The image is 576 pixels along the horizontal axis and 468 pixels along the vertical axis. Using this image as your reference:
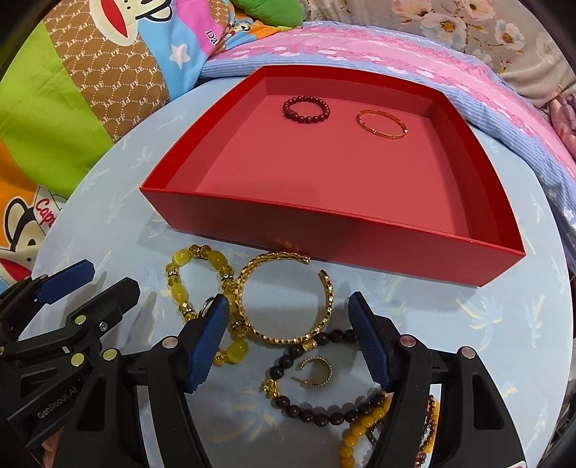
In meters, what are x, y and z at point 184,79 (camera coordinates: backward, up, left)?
(-0.318, 0.321, 0.206)

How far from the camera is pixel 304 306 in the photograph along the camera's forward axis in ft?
0.410

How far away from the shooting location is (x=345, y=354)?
109 mm

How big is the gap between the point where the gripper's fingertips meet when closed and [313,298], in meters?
0.013

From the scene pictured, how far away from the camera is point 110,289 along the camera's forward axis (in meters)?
0.090

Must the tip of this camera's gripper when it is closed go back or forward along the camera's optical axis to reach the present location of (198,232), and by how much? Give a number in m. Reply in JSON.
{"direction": "forward", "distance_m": 0.020}

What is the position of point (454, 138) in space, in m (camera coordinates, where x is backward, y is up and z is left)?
(-0.166, 0.108, -0.172)

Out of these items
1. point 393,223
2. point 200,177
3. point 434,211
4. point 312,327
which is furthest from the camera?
point 200,177

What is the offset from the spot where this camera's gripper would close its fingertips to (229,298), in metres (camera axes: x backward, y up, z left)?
(0.000, 0.002, 0.037)

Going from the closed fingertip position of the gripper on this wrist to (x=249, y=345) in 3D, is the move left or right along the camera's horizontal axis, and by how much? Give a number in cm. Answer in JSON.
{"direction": "left", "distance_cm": 2.4}

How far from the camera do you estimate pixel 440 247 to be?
0.091 metres

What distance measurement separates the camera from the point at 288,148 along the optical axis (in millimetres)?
195

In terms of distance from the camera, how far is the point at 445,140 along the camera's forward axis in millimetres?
184

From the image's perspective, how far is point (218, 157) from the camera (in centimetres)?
19.7

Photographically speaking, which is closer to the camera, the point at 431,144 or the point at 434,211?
the point at 434,211

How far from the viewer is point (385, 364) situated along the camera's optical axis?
65 mm

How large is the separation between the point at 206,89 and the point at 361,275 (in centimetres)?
41.4

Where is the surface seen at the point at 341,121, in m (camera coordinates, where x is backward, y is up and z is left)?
(-0.217, 0.133, -0.058)

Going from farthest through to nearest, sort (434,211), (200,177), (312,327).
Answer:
1. (200,177)
2. (434,211)
3. (312,327)

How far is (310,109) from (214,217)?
0.195 metres

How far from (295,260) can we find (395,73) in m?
0.340

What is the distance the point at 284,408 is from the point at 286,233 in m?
0.096

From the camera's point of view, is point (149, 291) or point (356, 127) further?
point (356, 127)

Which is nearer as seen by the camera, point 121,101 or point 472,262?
point 472,262

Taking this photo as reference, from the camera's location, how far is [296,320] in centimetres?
12.2

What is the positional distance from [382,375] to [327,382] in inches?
1.96

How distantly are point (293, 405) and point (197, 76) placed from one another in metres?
0.531
